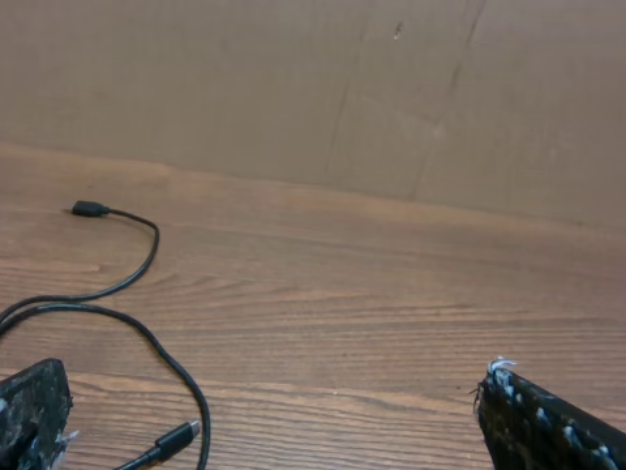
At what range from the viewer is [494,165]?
67.1 cm

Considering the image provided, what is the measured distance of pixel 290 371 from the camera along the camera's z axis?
319mm

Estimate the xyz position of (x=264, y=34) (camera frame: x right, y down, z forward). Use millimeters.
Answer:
(-62, -253, 530)

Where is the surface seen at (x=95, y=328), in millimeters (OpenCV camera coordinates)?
(-165, 71, 308)

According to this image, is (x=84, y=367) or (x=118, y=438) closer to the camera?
(x=118, y=438)

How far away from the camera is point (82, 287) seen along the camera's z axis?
341 millimetres

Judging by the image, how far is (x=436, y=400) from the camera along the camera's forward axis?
32.9cm

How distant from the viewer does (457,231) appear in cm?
60.5

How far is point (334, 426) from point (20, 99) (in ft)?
1.81

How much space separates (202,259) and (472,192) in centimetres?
46.2

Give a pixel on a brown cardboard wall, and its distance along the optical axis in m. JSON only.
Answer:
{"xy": [384, 93], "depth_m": 0.590}

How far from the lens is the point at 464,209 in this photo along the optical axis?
68.6cm

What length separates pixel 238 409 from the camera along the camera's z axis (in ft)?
0.92

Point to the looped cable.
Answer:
(157,246)

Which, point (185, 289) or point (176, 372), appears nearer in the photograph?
point (176, 372)

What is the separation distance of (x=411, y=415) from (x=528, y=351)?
0.534ft

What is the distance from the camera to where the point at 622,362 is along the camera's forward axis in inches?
16.83

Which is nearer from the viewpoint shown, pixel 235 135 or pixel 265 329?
pixel 265 329

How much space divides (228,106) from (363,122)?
0.620ft
